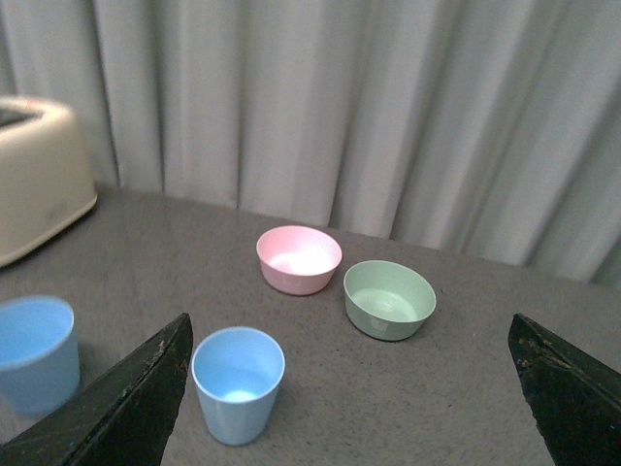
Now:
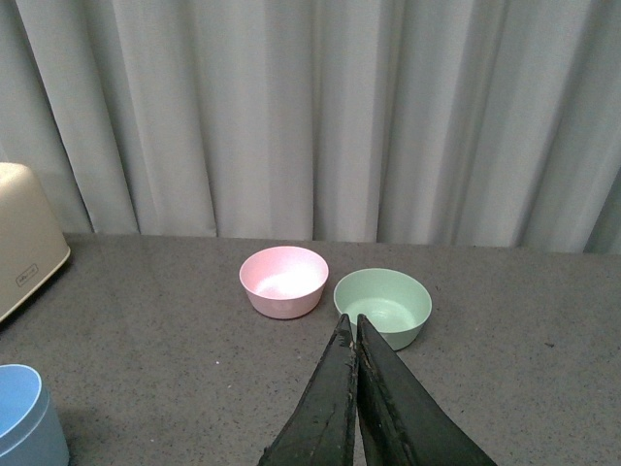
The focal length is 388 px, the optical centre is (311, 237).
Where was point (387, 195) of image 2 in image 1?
[408, 195]
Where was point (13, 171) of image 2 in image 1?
[57, 110]
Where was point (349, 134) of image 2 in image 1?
[382, 130]
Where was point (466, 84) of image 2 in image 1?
[504, 100]
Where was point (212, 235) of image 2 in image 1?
[233, 206]
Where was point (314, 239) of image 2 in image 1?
[330, 226]
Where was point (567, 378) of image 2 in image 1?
hidden
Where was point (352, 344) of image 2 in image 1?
on the gripper
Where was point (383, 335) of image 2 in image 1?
[384, 324]
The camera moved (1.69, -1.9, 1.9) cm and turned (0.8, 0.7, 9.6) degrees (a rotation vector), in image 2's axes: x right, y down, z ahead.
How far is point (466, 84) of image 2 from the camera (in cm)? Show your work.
In image 1: (504, 100)
Lens distortion: small
Without the rotation = (504, 100) rotated by (-0.8, -0.7, -9.6) degrees = (472, 77)
Disparity in y = 77 - 84 = -7 px, too small to triangulate
Depth ≈ 55.7 cm
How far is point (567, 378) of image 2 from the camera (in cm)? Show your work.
In image 1: hidden, so can't triangulate
Depth ≈ 43.1 cm
